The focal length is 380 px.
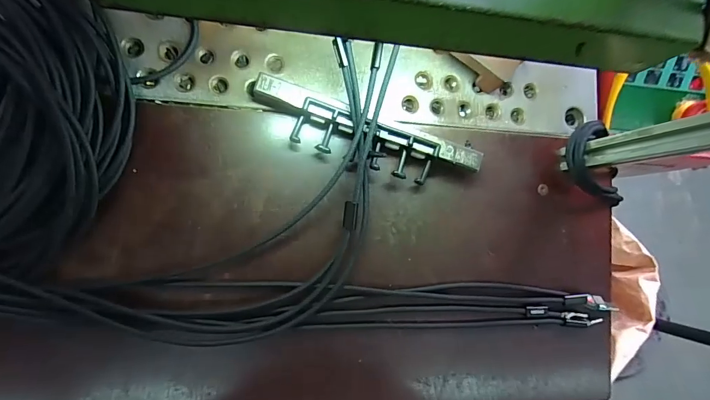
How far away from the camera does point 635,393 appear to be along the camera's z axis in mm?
1457

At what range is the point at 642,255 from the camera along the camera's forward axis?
0.751m

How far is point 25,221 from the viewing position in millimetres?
238

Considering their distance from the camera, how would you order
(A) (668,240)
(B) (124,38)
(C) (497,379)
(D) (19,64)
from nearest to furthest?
1. (D) (19,64)
2. (B) (124,38)
3. (C) (497,379)
4. (A) (668,240)

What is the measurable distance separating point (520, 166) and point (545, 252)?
0.077 metres

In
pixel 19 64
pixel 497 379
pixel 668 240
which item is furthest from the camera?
pixel 668 240

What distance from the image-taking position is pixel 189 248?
0.903 ft

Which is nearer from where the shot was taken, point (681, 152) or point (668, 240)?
point (681, 152)

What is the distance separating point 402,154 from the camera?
29.3 centimetres

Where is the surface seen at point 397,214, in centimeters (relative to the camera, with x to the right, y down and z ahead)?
(3.4, 1.2, 30.4)

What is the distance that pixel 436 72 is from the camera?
31.7 centimetres

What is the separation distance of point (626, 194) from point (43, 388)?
5.961 ft

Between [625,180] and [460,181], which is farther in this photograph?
[625,180]

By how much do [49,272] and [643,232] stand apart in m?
1.834

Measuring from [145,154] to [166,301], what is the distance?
0.343ft

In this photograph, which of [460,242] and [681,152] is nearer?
[681,152]

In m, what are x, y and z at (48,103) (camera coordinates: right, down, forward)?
(-0.183, -0.058, 0.228)

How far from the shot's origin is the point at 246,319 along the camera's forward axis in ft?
0.904

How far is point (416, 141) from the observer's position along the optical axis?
28.8 centimetres

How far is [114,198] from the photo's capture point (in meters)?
0.263

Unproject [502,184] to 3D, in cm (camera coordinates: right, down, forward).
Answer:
(12.4, -1.3, 32.0)

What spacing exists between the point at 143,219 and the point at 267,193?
0.285 feet

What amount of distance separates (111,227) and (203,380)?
0.621ft
